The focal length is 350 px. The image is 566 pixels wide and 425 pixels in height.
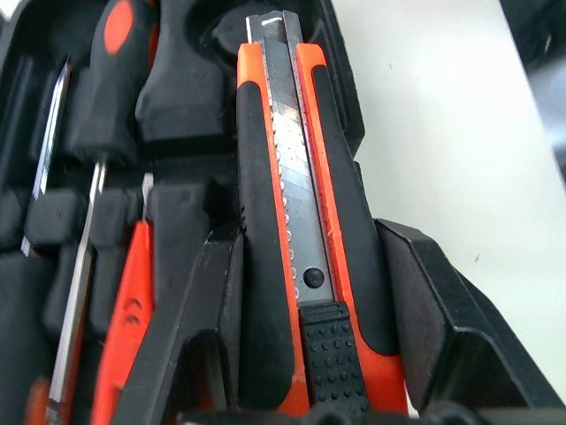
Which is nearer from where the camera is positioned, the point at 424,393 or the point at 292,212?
the point at 424,393

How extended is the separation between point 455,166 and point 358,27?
0.259 feet

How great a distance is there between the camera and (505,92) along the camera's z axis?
140mm

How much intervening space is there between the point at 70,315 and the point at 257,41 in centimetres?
11.5

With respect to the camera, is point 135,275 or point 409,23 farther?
point 409,23

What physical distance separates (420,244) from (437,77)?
0.329ft

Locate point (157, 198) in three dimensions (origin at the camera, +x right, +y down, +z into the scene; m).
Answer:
(-0.040, -0.005, 0.113)

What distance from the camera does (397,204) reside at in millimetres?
120

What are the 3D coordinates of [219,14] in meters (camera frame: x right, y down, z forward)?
(-0.026, -0.085, 0.147)

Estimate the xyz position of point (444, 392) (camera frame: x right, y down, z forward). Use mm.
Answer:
(31, 34, 66)

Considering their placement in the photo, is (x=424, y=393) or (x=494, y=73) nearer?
(x=424, y=393)

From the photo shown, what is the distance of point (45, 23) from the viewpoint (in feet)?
0.506

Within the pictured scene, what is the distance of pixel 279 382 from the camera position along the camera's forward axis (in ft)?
0.243

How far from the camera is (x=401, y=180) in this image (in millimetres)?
125

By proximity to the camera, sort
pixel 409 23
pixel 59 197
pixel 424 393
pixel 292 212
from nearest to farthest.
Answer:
pixel 424 393, pixel 292 212, pixel 59 197, pixel 409 23

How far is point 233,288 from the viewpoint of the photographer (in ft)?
0.239

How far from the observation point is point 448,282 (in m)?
0.066

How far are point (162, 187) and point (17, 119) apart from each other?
2.93 inches

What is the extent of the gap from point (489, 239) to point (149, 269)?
0.366ft

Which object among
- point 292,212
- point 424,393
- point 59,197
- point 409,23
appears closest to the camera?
point 424,393

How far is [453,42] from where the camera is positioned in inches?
6.00

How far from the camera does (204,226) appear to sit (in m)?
0.105

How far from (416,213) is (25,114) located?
0.156 meters
